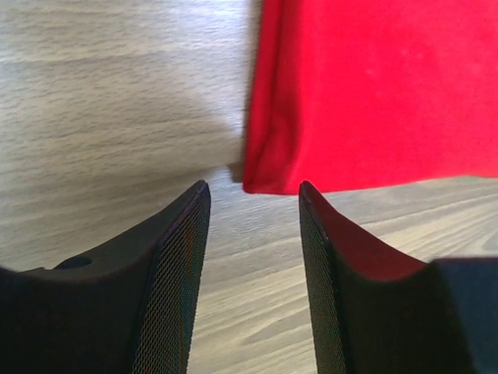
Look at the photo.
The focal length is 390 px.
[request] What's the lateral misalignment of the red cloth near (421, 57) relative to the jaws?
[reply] 8.0 cm to the right
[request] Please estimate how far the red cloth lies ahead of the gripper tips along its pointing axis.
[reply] 6.9 cm
